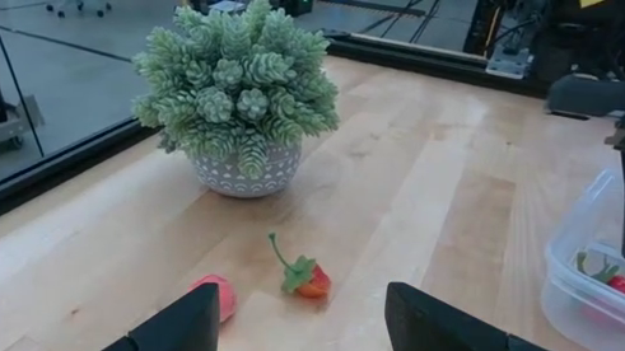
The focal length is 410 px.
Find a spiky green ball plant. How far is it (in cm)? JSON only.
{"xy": [242, 96], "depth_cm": 26.4}
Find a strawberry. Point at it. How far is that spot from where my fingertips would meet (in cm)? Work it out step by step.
Where the fingertips would meet: pixel (307, 304), depth: about 11.0 cm
Strawberry: pixel (307, 281), depth: about 25.6 cm
Ahead = object depth - fingertip depth = 25.6 - 11.0 = 14.6 cm
Right of the fingertips: about 1.3 cm
Down from the fingertips: about 1.1 cm
Distance = sqrt(ahead^2 + right^2 + down^2) = sqrt(14.6^2 + 1.3^2 + 1.1^2) = 14.7 cm
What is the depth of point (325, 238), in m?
0.313
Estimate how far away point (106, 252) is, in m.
0.290
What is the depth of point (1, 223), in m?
0.311
